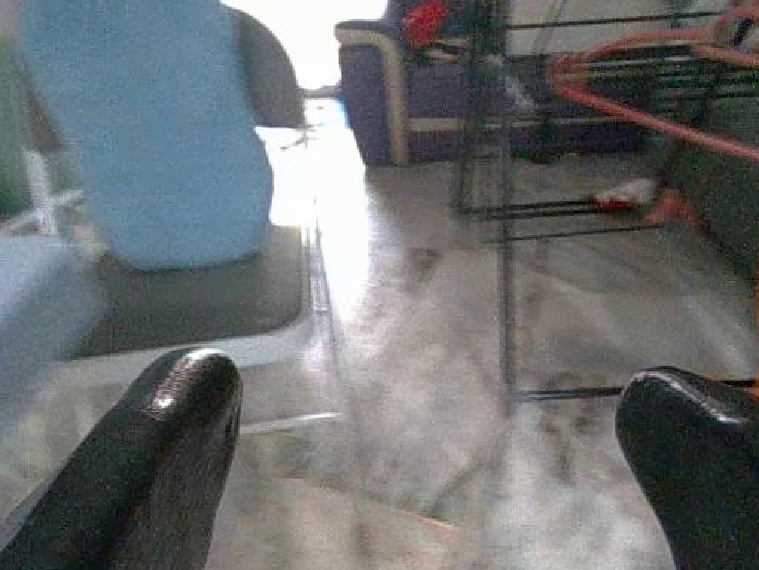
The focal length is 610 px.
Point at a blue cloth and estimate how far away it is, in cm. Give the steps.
Pixel: (171, 177)
Opposite edges: (68, 142), (244, 98)
Span in pixels = √((244 − 68)² + (142 − 98)²) = 181 px
Real span ≈ 25.2 cm
Distance = focal length × real span / span in pixels = 610 × 25.2 / 181 = 84.9 cm
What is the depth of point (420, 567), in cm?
96.5
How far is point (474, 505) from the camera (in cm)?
105.0
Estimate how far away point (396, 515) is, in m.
1.042
